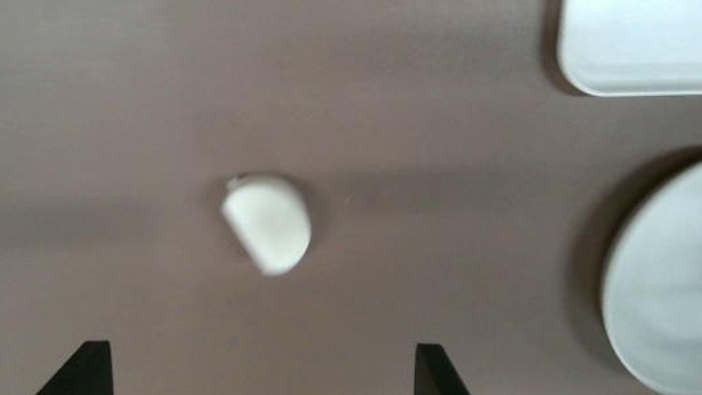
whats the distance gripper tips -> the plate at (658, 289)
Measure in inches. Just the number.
14.6
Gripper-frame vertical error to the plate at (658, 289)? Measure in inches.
down by 1.7
